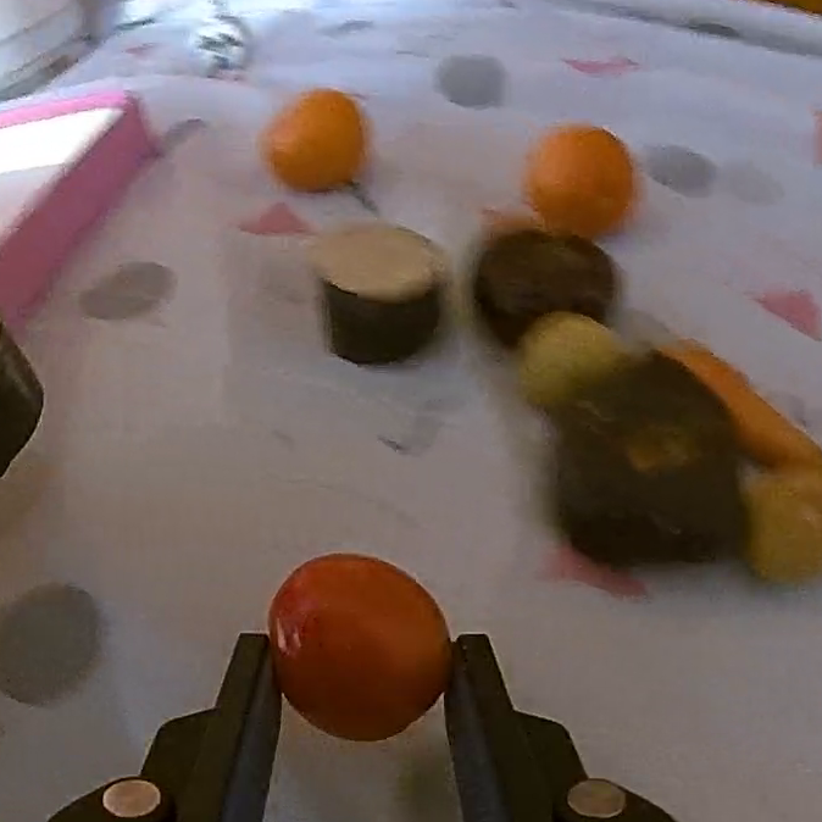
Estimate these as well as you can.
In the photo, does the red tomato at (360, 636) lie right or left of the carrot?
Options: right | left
left
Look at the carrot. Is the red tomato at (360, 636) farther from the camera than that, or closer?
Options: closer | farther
closer
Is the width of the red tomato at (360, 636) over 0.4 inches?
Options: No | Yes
Yes
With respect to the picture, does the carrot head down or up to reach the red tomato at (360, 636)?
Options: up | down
down
